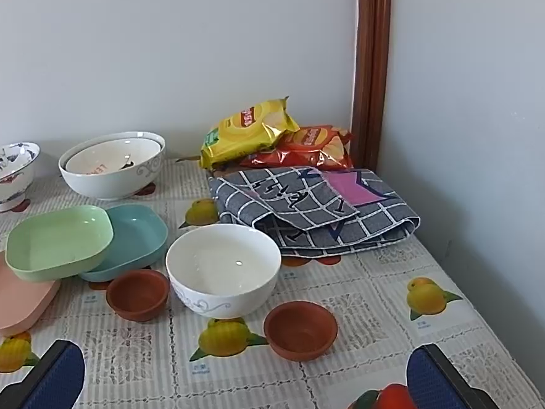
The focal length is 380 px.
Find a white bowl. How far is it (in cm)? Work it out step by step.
Location: (223, 270)
Opposite edges: (166, 271), (279, 271)
Size in pixels = 279 - 166 = 113 px
Physical size: about 11.9 cm
Distance = focal length * physical size / size in pixels = 380 * 11.9 / 113 = 40.0 cm
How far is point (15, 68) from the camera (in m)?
0.600
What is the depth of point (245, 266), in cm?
43.6
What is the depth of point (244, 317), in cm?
41.1
